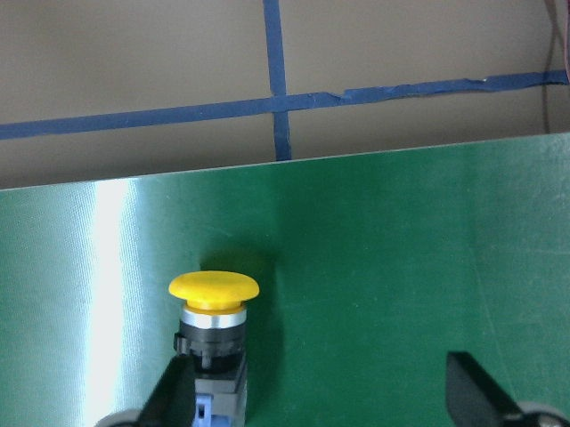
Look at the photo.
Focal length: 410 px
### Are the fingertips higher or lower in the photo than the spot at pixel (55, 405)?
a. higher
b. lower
a

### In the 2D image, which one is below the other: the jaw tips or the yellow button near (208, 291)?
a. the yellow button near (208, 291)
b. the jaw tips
b

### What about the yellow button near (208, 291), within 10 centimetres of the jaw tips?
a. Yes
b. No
a

